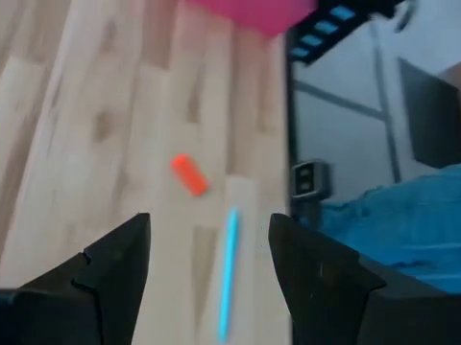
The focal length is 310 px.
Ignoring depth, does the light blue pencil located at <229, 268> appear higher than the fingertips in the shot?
No.
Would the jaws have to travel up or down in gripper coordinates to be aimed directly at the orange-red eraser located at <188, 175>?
For pointing at the orange-red eraser located at <188, 175>, the required vertical shift in the tool frame is down.
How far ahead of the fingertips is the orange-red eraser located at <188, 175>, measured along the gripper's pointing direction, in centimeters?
The orange-red eraser located at <188, 175> is 25 centimeters ahead.
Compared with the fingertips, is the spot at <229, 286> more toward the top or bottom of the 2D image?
The spot at <229, 286> is nearer the bottom of the 2D image than the fingertips.
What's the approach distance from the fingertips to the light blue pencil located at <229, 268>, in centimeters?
That'd be 20 centimeters.
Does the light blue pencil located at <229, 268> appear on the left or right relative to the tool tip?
The light blue pencil located at <229, 268>? right.
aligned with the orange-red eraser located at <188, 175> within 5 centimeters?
No
